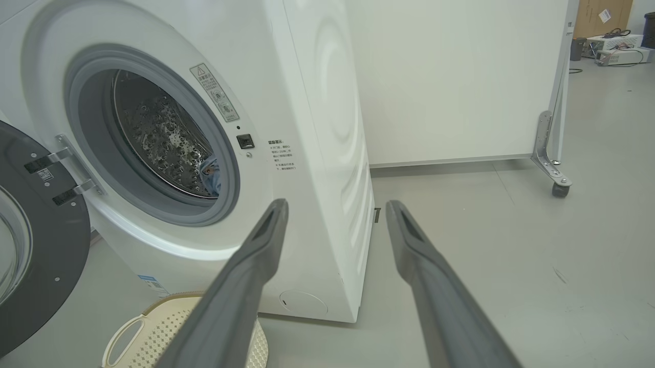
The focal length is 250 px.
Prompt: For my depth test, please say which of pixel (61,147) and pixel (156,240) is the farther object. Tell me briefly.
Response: It's pixel (156,240).

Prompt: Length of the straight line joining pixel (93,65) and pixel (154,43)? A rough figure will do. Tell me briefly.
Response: Around 0.11 m, point to point.

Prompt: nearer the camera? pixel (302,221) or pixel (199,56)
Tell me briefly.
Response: Pixel (199,56) sits closer.

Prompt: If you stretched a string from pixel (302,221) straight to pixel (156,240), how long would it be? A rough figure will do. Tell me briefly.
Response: Roughly 0.36 m in a straight line.

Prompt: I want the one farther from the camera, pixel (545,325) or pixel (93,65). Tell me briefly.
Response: Pixel (545,325) lies farther out.

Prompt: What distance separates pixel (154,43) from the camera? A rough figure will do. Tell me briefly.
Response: Pixel (154,43) sits about 0.30 m away.

